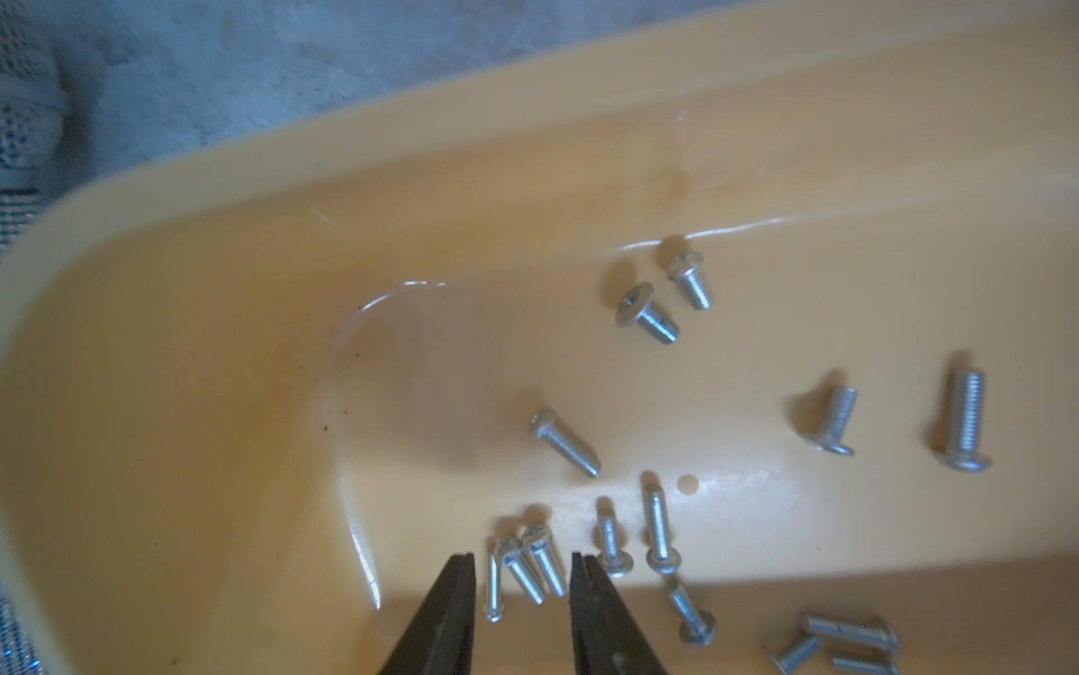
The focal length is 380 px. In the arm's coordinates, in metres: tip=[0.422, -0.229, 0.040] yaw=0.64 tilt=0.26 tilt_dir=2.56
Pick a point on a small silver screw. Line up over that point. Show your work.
Small silver screw: at (548, 430)
Spot straight below the gripper: (533, 515)
Error right in the picture ≈ 0.004 m
Error up in the picture ≈ 0.026 m
Picture right, in the arm's axes = (cos(yaw), sin(yaw)) = (cos(0.64), sin(0.64)) = (0.802, 0.597)
Picture up, in the arm's axes = (-sin(yaw), cos(yaw)) = (-0.597, 0.802)
Move = error right × picture right + error up × picture up = 0.004 × (0.802, 0.597) + 0.026 × (-0.597, 0.802) = (-0.012, 0.023) m
New position = tip + move = (0.422, -0.229) + (-0.012, 0.023) = (0.410, -0.206) m
Distance to move = √((-0.012)² + 0.023²) = 0.026 m
Lined up before moving (within 0.02 m)? 0.026 ≥ 0.02, so no
